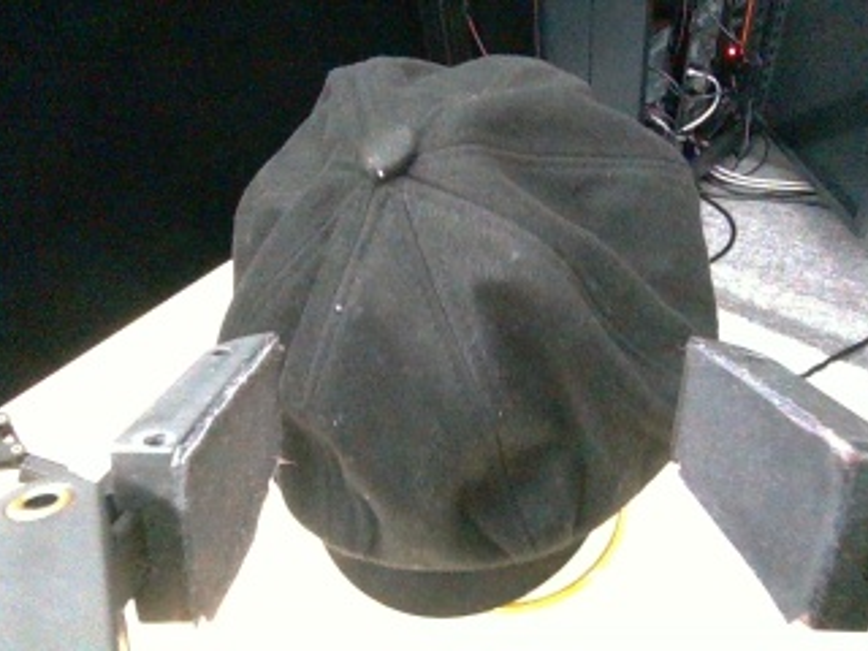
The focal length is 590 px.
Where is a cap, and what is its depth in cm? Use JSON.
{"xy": [470, 326], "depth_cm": 18.1}
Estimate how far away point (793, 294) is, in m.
1.299
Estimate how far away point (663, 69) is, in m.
1.395
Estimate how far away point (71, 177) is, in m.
1.048
